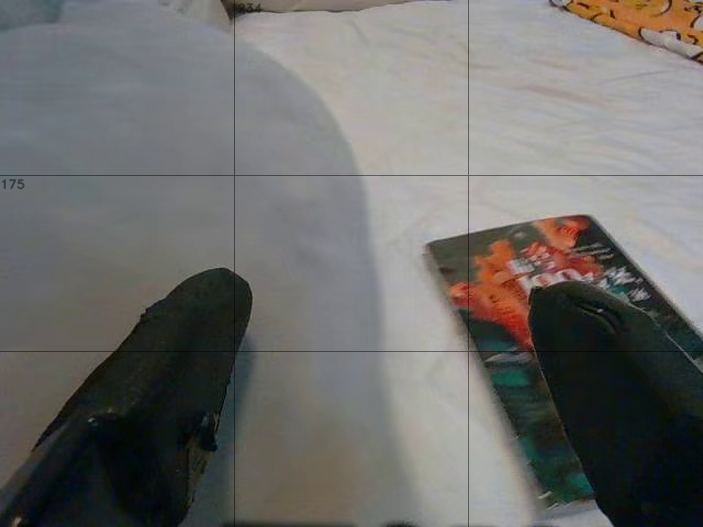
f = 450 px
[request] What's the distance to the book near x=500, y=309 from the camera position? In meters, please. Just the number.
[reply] 0.303
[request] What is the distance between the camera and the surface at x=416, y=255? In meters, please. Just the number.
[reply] 0.369
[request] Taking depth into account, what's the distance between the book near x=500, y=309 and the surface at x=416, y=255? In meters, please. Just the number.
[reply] 0.090
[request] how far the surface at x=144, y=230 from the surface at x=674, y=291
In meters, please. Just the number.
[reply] 0.378
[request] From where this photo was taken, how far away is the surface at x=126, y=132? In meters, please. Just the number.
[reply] 0.159
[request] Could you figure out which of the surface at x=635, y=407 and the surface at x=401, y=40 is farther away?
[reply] surface at x=401, y=40
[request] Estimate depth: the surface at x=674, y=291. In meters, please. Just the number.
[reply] 0.344
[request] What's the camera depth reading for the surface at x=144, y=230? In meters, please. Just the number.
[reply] 0.129
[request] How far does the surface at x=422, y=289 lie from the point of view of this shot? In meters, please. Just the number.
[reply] 0.343
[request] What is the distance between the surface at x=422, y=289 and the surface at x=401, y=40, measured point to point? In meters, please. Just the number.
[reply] 0.611
